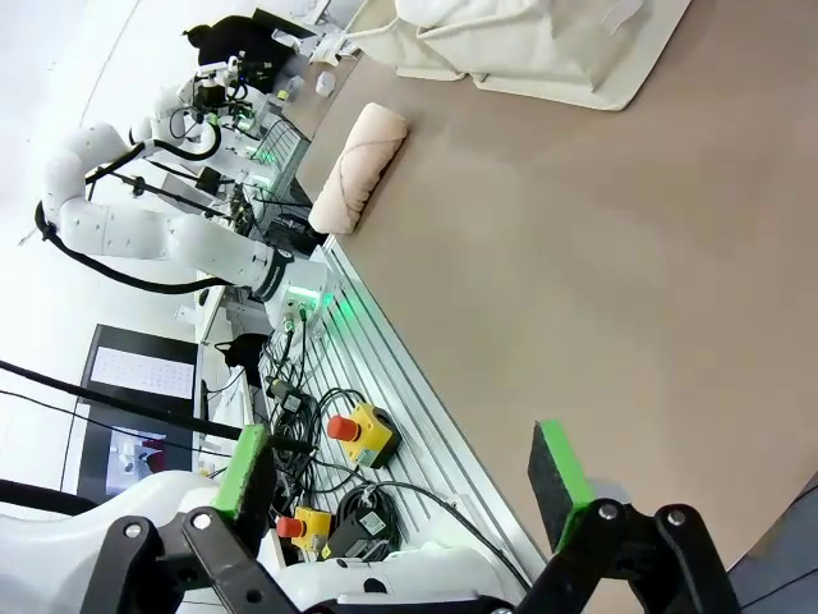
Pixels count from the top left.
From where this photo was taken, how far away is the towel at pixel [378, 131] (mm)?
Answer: 661 millimetres
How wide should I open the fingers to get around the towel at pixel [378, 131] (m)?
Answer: 0.070 metres
